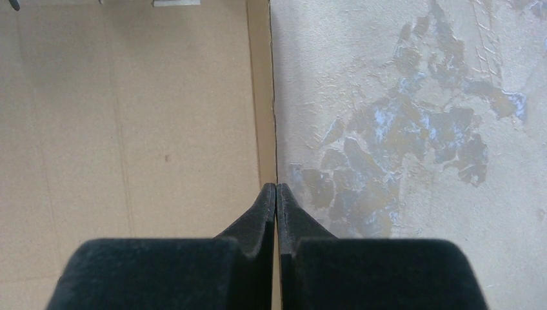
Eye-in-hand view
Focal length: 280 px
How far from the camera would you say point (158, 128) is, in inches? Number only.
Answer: 7.3
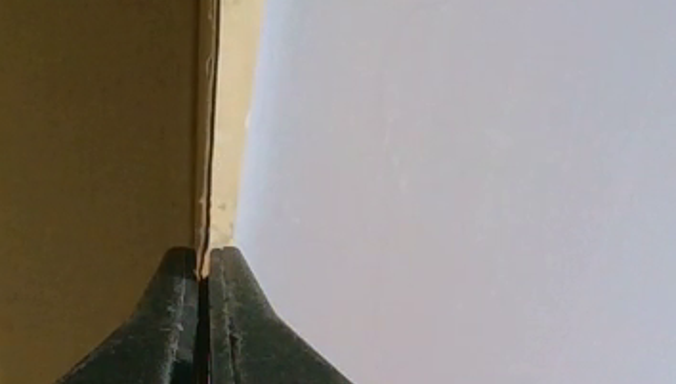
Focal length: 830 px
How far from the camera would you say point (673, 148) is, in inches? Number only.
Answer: 20.8
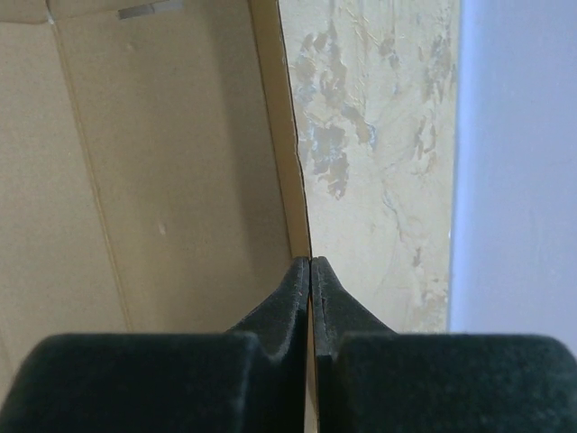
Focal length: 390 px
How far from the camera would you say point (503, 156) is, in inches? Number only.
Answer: 16.7
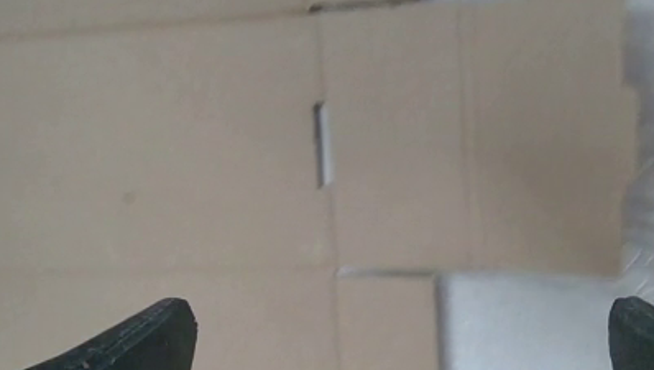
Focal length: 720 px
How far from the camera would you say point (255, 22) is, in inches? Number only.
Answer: 10.4
